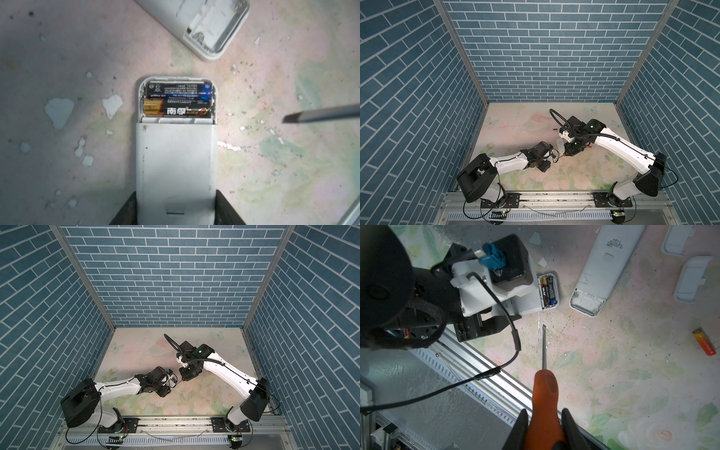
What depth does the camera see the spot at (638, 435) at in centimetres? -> About 27.6 cm from the camera.
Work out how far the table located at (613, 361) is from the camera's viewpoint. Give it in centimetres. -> It's roughly 24.2 cm from the lens.
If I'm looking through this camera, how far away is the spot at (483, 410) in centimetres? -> The spot at (483, 410) sits about 35.8 cm away.
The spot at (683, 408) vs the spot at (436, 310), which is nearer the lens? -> The spot at (436, 310).
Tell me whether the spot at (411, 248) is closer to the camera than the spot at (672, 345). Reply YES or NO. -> NO
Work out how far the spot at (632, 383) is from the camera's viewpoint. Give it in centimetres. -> About 24.7 cm from the camera.
